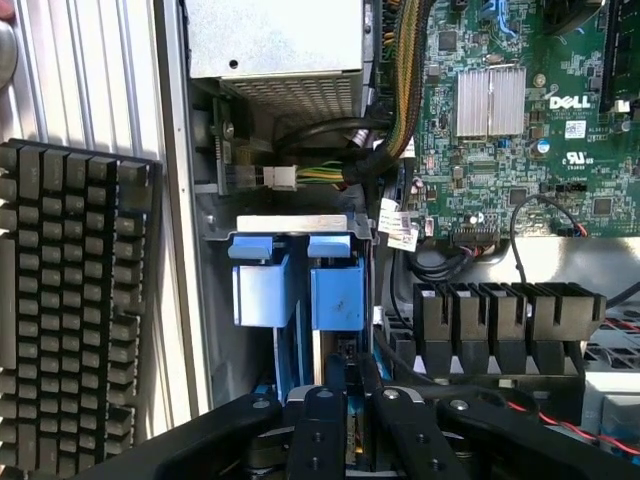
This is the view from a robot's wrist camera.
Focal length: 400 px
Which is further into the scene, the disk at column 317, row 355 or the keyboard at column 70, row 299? the keyboard
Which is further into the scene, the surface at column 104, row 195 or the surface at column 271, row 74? the surface at column 104, row 195
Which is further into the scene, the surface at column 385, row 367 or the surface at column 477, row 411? the surface at column 385, row 367
